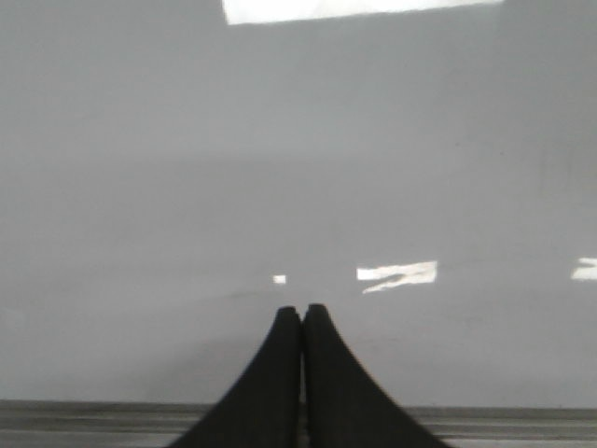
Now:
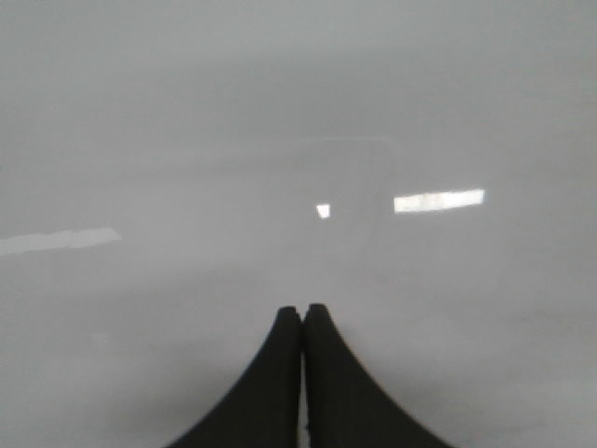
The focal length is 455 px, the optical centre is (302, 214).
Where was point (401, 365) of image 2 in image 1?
[337, 254]
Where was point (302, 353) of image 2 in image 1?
on the gripper
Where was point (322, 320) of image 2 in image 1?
on the gripper
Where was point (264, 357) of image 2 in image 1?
on the gripper
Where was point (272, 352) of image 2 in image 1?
on the gripper
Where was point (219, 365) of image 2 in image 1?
[139, 245]
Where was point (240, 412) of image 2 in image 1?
on the gripper
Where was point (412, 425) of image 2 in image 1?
on the gripper
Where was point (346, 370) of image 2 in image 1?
on the gripper
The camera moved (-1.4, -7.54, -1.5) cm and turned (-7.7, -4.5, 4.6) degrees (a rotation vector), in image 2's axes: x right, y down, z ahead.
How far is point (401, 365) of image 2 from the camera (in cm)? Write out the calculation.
In image 1: (337, 254)
Lens distortion: small
Without the rotation = (337, 254) rotated by (7.7, 4.5, -4.6) degrees = (374, 188)
Shift in y = 188 − 365 = -177 px
Pixels from centre = 188 − 214 = -26 px
Depth = (focal length × move down − pixels from centre × move ahead) ÷ shift = (455 × (-7.54) − (-26) × (-1.5)) ÷ (-177) = (-3430.7 − 39) ÷ (-177) = -3469.7 ÷ (-177) = 19.6 cm
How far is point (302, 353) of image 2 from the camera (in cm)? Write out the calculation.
In image 1: it moves with the camera, so can't triangulate
Estimated depth ≈ 9.6 cm
